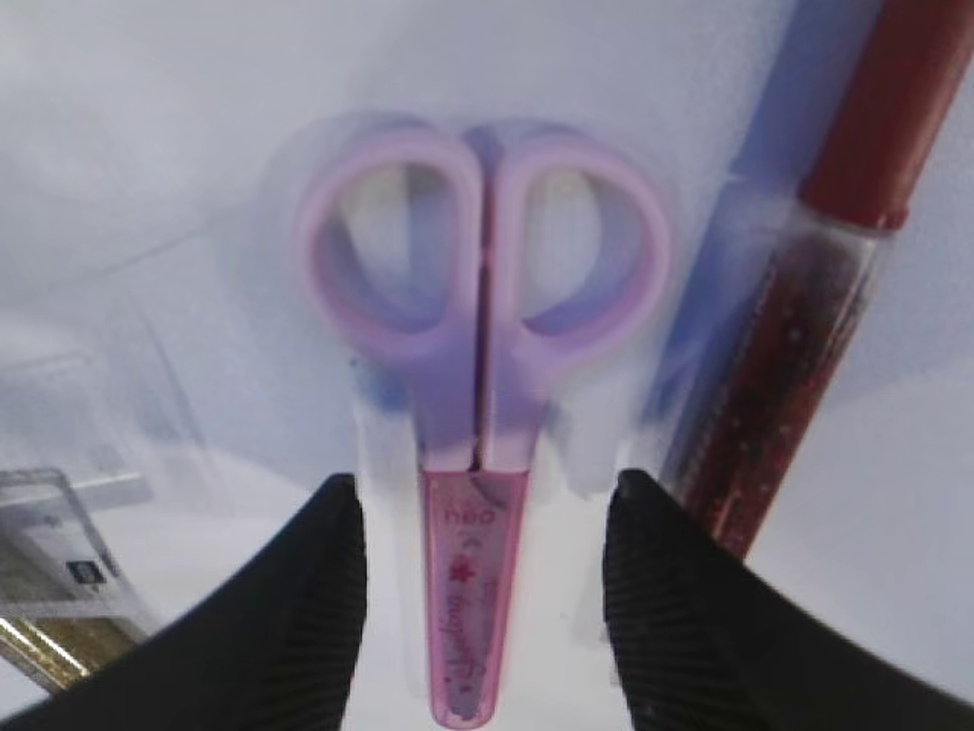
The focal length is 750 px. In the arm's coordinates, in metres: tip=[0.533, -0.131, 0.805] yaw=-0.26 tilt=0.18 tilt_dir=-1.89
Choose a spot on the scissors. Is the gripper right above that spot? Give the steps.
Scissors: pixel (478, 369)
Going straight down, the gripper lands at: (482, 483)
Offset right in the image: about -0.001 m
Offset up in the image: about 0.020 m
Image right, in the arm's axes = (cos(yaw), sin(yaw)) = (cos(-0.26), sin(-0.26)) = (0.966, -0.257)
Image up, in the arm's axes = (-sin(yaw), cos(yaw)) = (0.257, 0.966)
Move = offset right * image right + offset up * image up = -0.001 * (0.966, -0.257) + 0.020 * (0.257, 0.966) = (0.004, 0.020) m
Target = tip + move = (0.533, -0.131) + (0.004, 0.020) = (0.537, -0.111) m
Distance to move = sqrt(0.004^2 + 0.020^2) = 0.02040 m
Lined up (within 0.02 m)? 0.02040 >= 0.02, so no
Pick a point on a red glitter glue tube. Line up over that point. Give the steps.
Red glitter glue tube: pixel (854, 197)
Going straight down, the gripper lands at: (482, 483)
Offset right in the image: about 0.047 m
Offset up in the image: about 0.050 m
Image right, in the arm's axes = (cos(yaw), sin(yaw)) = (cos(-0.26), sin(-0.26)) = (0.966, -0.257)
Image up, in the arm's axes = (-sin(yaw), cos(yaw)) = (0.257, 0.966)
Move = offset right * image right + offset up * image up = 0.047 * (0.966, -0.257) + 0.050 * (0.257, 0.966) = (0.058, 0.036) m
Target = tip + move = (0.533, -0.131) + (0.058, 0.036) = (0.591, -0.095) m
Distance to move = sqrt(0.058^2 + 0.036^2) = 0.068 m
Lined up before moving (within 0.02 m)? 0.068 >= 0.02, so no
